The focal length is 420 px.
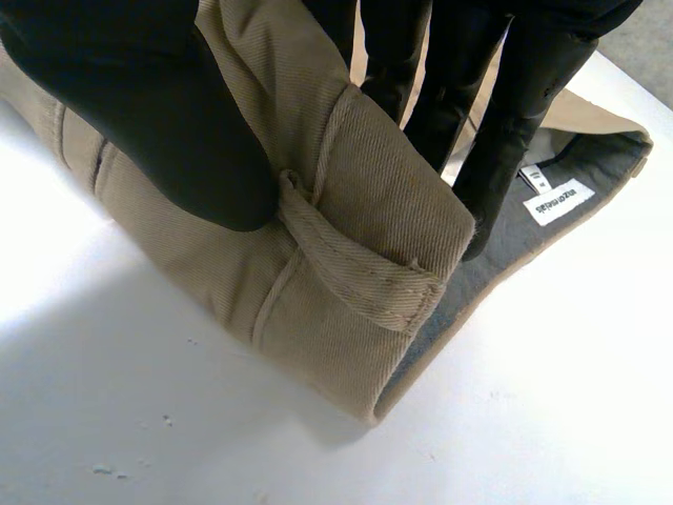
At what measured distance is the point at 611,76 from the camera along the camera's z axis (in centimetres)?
54.8

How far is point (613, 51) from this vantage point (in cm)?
58.7

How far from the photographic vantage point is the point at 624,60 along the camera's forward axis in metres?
0.584

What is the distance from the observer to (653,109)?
1.752ft

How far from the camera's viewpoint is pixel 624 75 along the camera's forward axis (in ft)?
1.886

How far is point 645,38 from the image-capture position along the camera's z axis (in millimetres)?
561
